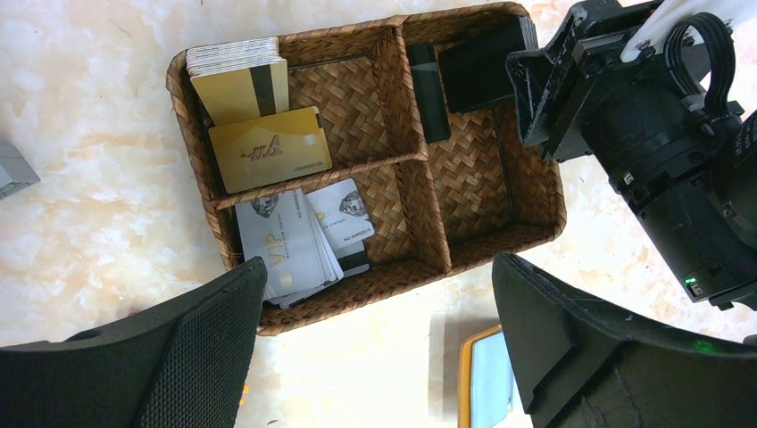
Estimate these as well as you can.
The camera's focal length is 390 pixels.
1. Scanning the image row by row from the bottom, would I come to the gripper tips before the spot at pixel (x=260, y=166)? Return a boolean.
True
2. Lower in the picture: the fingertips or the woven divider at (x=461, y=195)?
The fingertips
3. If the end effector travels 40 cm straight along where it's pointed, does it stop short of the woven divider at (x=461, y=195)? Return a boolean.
False
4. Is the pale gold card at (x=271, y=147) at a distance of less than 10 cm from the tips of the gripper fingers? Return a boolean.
False
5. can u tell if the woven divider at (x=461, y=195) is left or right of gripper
right
